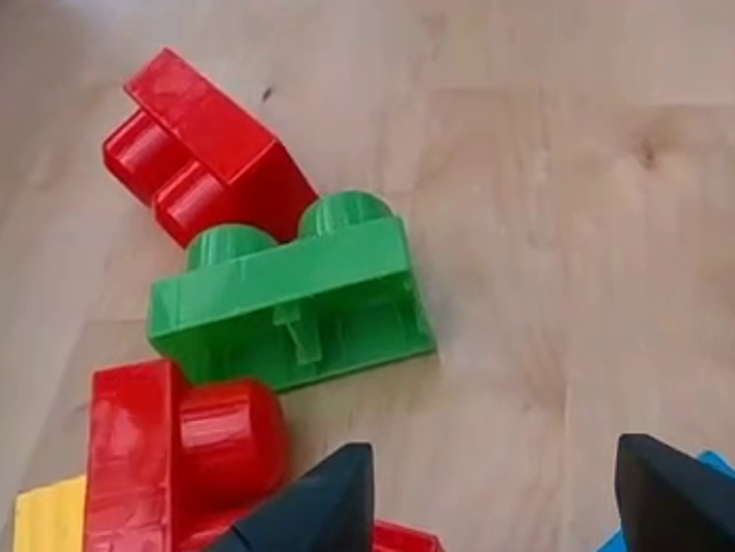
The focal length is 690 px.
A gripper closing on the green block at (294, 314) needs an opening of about 4 cm.
